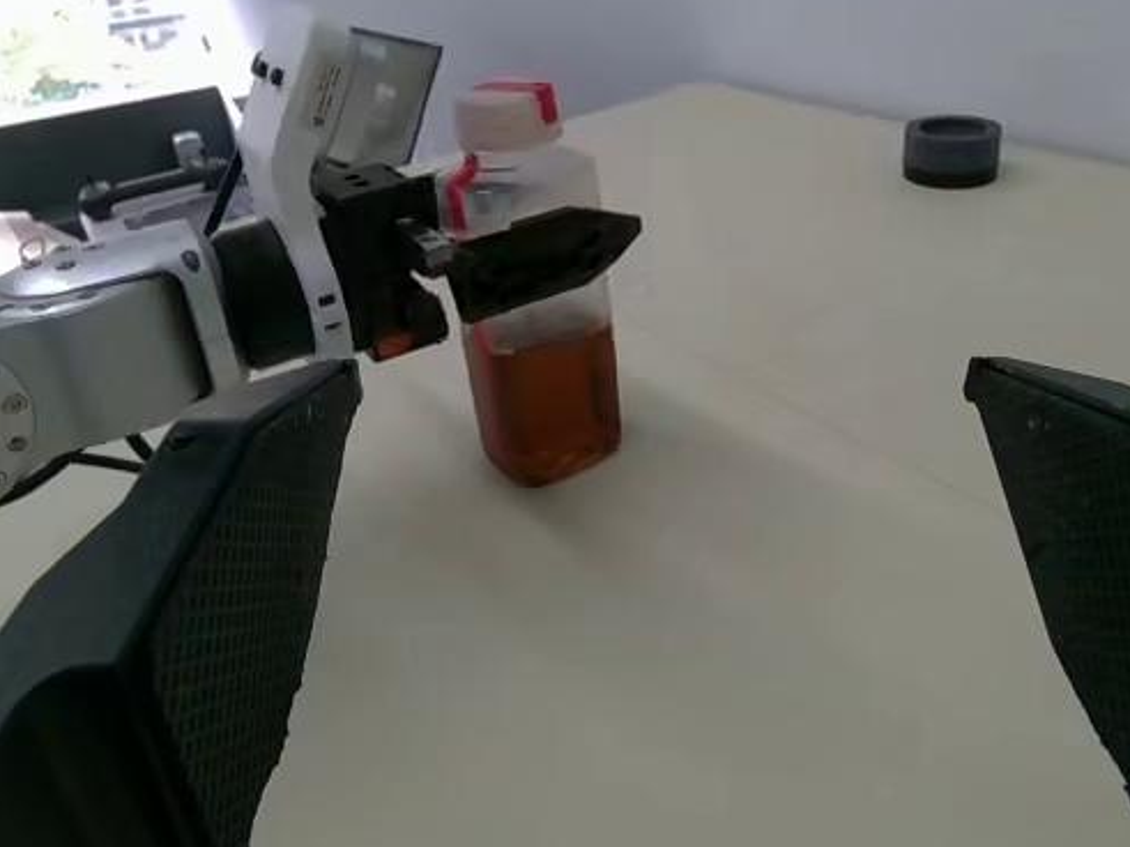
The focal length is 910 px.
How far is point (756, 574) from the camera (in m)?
0.321
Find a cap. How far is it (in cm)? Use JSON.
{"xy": [505, 113], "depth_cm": 29.9}
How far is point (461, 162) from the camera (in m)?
0.307
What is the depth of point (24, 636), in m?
0.058
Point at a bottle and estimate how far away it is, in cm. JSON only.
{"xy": [541, 362], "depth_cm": 34.5}
